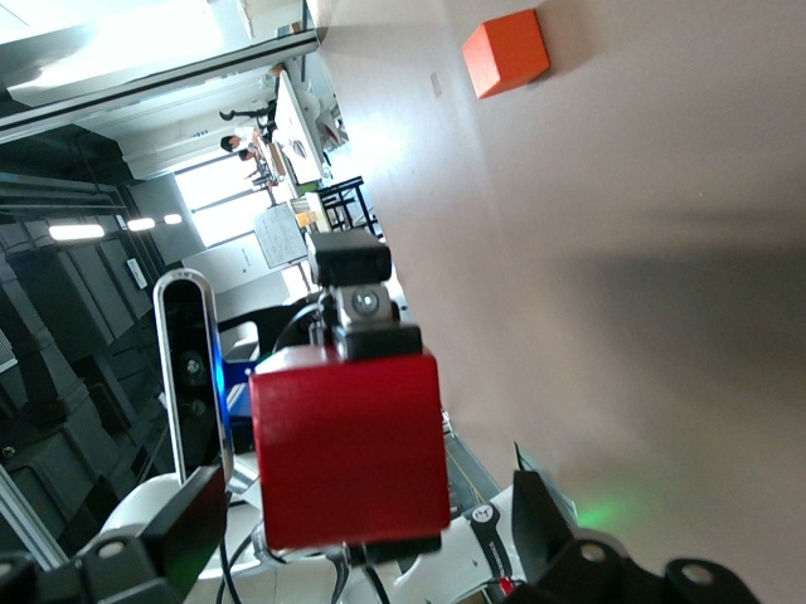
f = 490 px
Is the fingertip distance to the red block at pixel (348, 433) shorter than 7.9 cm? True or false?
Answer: true
